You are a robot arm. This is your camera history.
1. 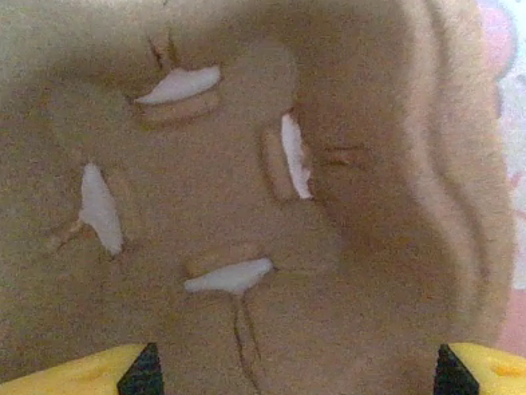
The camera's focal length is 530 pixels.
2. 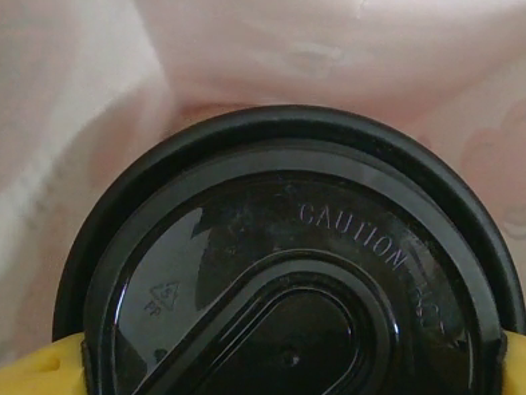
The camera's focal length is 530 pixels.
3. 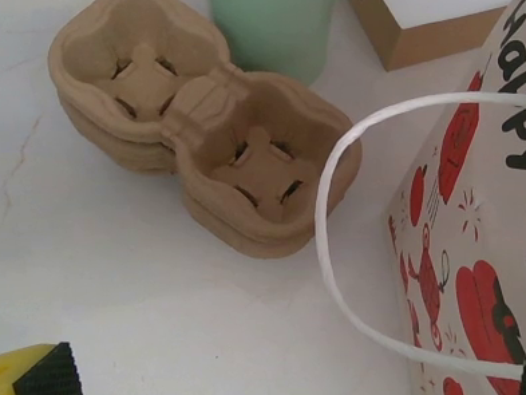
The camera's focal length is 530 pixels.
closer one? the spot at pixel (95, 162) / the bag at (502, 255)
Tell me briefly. The bag at (502, 255) is nearer.
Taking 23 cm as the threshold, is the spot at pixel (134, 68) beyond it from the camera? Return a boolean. True
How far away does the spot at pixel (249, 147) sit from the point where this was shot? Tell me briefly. 37.6 cm or so.
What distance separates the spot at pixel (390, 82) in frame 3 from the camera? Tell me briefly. 46.9 cm, roughly.
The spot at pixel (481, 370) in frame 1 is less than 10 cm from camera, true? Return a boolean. True
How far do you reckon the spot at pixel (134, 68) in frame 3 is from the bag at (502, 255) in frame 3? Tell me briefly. Around 29.5 cm, point to point.
